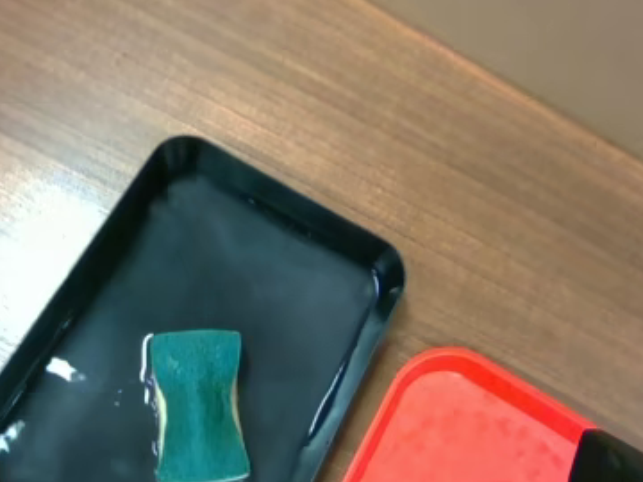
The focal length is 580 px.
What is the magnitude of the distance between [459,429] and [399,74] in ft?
0.93

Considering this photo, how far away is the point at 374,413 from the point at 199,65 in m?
0.29

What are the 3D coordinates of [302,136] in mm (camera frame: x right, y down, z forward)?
(-15, -80, 449)

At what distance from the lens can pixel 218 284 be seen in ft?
1.29

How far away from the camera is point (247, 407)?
1.212 ft

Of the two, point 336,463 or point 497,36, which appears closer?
point 336,463

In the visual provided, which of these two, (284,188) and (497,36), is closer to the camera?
(284,188)

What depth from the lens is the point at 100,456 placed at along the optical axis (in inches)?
13.43

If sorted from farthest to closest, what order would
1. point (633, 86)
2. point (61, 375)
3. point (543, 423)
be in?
point (633, 86), point (543, 423), point (61, 375)

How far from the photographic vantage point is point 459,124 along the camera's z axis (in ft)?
1.58

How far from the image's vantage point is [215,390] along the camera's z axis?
13.43 inches

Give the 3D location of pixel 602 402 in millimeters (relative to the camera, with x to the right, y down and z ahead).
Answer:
(202, 117, 427)

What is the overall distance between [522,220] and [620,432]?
0.17 meters

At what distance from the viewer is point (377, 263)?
1.327ft

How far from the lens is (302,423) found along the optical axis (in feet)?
1.23

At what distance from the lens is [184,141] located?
15.24 inches

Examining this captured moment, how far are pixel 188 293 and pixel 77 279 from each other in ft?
0.23

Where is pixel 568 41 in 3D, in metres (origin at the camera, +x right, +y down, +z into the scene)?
(0.184, -0.149, 0.449)

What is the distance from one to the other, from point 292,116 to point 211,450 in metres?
0.25

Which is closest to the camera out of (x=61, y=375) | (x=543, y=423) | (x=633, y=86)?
(x=61, y=375)

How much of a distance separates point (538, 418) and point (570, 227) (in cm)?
15.5

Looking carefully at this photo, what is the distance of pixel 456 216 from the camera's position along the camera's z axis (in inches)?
17.84

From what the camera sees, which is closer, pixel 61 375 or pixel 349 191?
pixel 61 375
